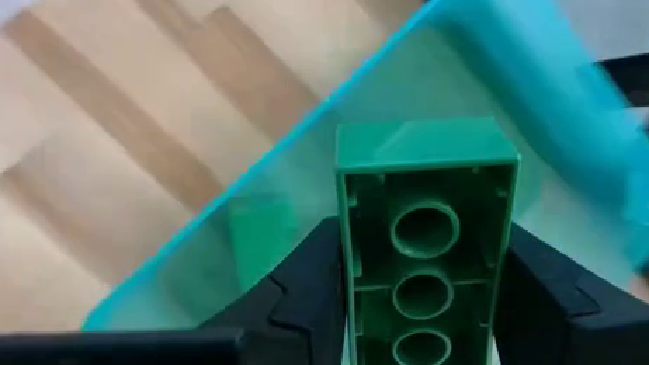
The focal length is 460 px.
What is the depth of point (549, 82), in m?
0.187
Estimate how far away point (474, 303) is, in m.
0.091
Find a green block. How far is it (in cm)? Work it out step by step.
Location: (426, 170)
Opposite edges: (346, 265), (502, 257)
Apparent size = √((502 - 346)² + (265 - 257)²) = 156 px
Real size ≈ 2.8 cm
Depth = focal length · real size / apparent size = 460 · 2.8 / 156 = 8.3 cm
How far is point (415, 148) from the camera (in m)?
0.082
